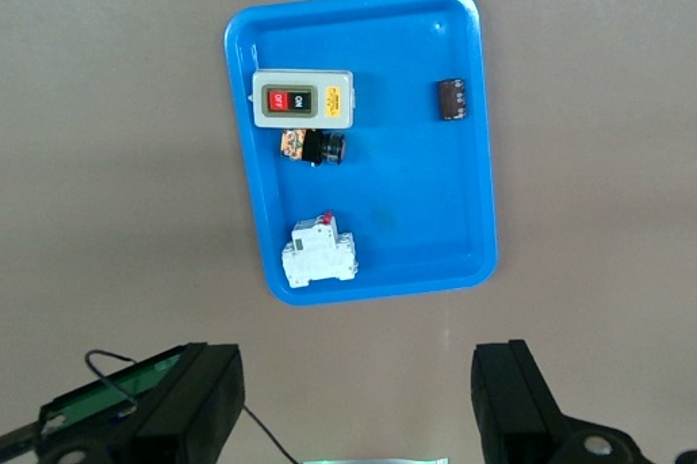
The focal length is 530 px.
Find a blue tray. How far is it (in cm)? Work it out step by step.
Pixel: (409, 190)
Endpoints: (245, 160), (488, 132)
Span in pixels = √((488 - 245)² + (160 - 132)²) = 245 px
Real span ≈ 26.2 cm
Depth = focal length × real span / span in pixels = 530 × 26.2 / 245 = 56.7 cm
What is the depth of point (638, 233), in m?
0.619
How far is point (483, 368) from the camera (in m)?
0.157
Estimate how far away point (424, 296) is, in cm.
63.5
